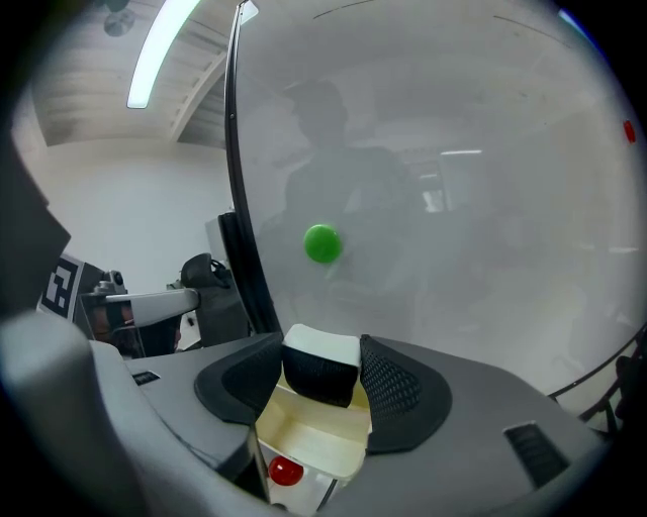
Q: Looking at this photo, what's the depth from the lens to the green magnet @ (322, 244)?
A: 5.5 in.
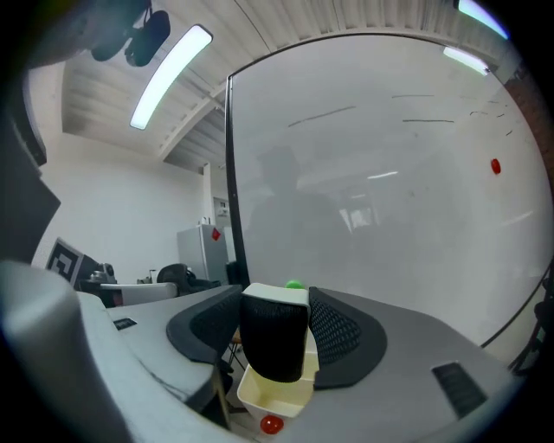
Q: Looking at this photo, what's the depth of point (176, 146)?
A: 78.6 in.
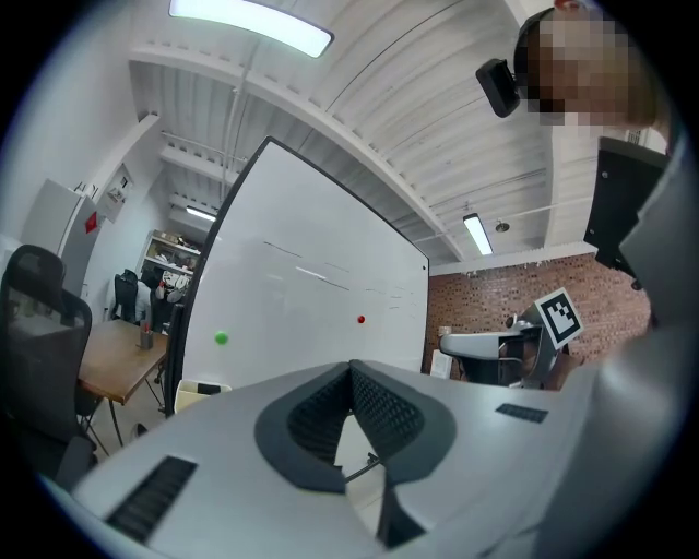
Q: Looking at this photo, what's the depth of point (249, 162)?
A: 17.6 in.
